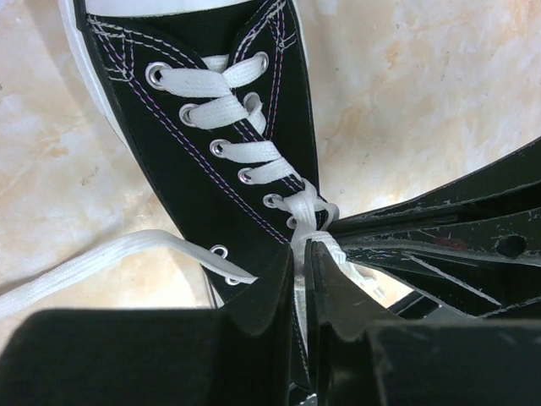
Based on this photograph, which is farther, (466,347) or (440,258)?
(440,258)

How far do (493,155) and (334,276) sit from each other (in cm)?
26.9

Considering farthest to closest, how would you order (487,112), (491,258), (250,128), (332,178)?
1. (487,112)
2. (332,178)
3. (250,128)
4. (491,258)

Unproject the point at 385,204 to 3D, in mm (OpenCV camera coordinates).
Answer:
(84, 1, 262)

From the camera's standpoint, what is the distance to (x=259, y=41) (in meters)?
0.142

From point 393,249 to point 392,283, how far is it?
0.166m

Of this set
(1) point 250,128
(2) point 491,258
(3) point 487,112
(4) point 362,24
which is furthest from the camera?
(3) point 487,112

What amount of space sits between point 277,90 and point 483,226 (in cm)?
10.0

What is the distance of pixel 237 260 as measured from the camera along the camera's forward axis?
7.04 inches

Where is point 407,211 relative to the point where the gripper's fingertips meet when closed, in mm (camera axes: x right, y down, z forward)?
(43, -16, 0)

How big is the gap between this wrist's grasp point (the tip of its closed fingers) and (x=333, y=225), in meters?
0.026

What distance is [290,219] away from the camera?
16.9 cm

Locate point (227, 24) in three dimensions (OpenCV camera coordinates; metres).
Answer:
(-0.015, -0.065, 0.134)

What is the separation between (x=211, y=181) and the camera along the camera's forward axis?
0.157 m

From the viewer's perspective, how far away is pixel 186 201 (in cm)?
16.0

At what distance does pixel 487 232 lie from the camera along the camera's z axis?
0.406 ft

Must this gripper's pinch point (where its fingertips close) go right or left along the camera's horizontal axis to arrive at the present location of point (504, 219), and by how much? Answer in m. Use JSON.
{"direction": "right", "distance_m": 0.068}

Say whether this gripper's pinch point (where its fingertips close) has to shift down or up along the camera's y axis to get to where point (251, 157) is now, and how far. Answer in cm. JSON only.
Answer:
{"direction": "up", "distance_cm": 3.7}

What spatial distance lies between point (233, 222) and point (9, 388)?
139 mm

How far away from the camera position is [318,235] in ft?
0.500

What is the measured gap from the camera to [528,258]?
0.363 feet

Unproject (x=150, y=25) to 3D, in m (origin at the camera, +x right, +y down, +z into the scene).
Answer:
(-0.038, -0.057, 0.120)

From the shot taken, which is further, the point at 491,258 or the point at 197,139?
the point at 197,139

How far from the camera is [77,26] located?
0.406 feet

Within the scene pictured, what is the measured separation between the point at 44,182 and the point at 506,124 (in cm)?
32.8

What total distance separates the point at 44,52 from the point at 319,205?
12.2 centimetres
